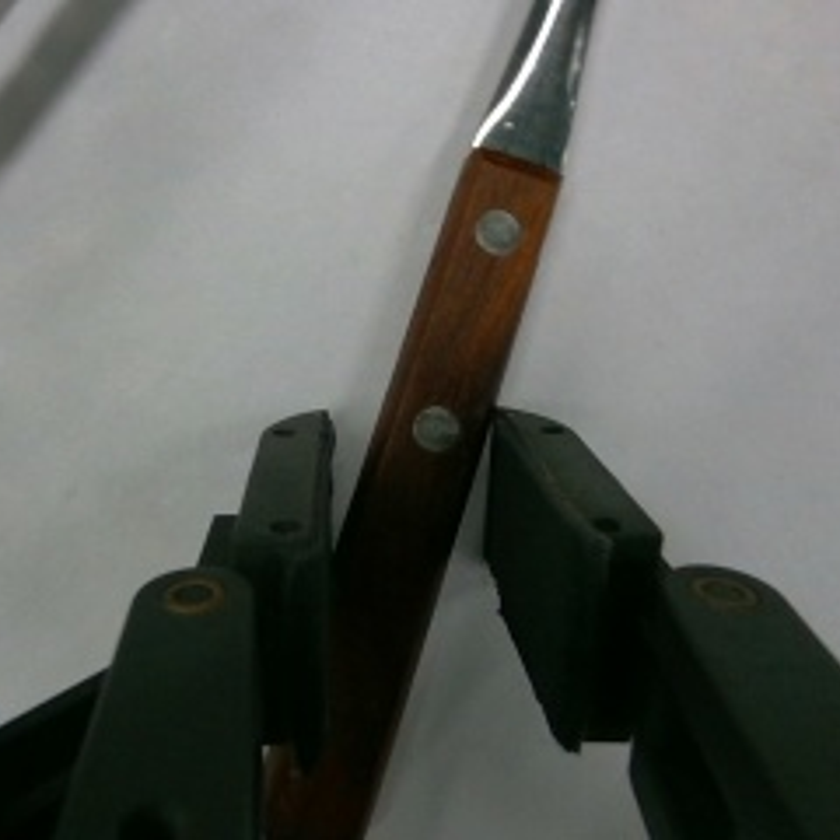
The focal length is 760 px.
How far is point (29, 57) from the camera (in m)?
0.108
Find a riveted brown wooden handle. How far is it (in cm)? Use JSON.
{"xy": [407, 498], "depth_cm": 8.9}
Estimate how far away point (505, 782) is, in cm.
11.0
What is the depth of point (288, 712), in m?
0.070
